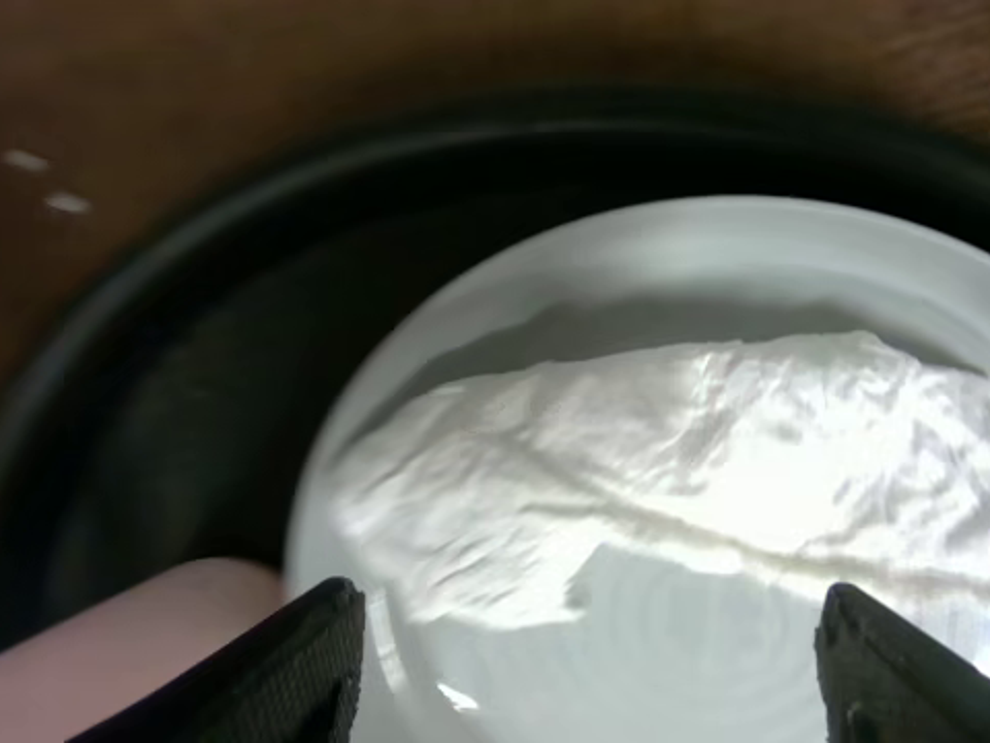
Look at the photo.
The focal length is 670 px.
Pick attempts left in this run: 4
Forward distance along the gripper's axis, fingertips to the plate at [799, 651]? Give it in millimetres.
42 millimetres

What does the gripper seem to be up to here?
Handling crumpled white material

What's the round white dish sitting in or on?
The white dish is sitting on a larger dark round plate or tray.

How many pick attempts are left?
4 pick attempts

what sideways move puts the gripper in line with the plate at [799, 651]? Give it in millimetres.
49 millimetres right

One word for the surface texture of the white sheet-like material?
Wrinkled

